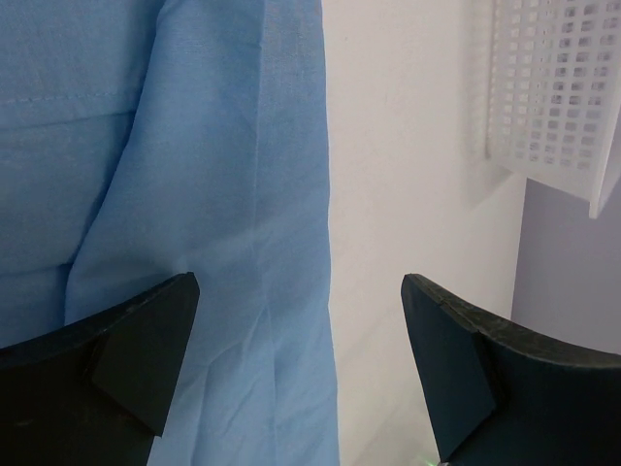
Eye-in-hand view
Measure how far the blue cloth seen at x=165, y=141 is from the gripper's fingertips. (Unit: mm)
68 mm.
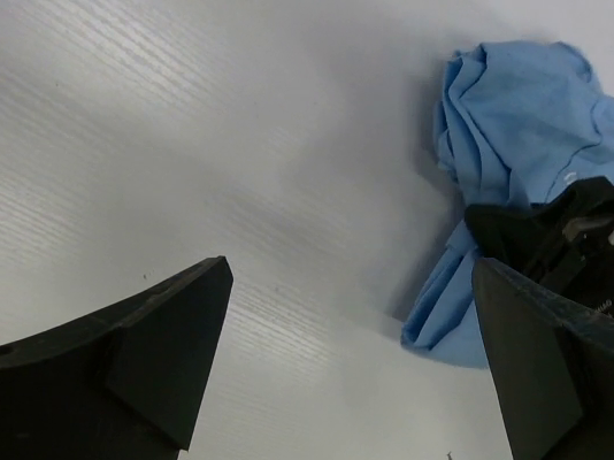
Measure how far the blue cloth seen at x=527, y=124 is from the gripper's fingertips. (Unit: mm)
222 mm.
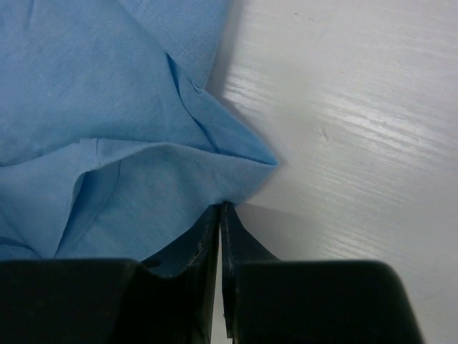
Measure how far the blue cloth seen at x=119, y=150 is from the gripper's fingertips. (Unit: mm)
60 mm.
